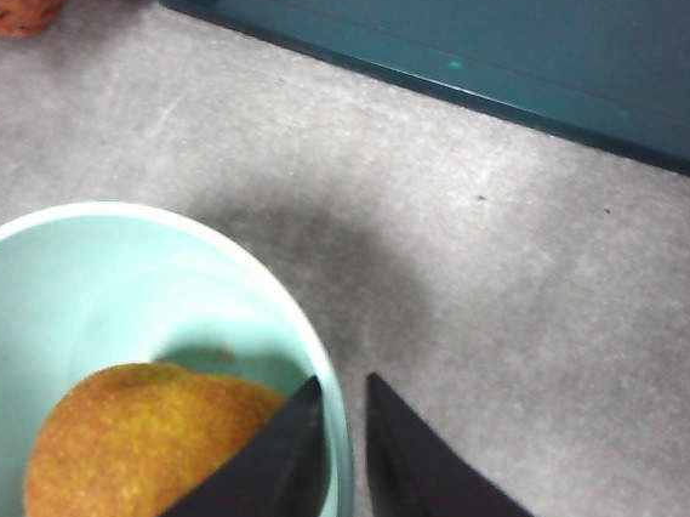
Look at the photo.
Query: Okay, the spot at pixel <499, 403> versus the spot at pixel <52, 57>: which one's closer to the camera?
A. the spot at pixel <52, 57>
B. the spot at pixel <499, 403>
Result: B. the spot at pixel <499, 403>
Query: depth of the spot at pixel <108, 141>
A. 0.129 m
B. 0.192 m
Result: B. 0.192 m
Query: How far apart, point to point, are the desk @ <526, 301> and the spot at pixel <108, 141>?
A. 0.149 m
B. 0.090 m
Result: A. 0.149 m
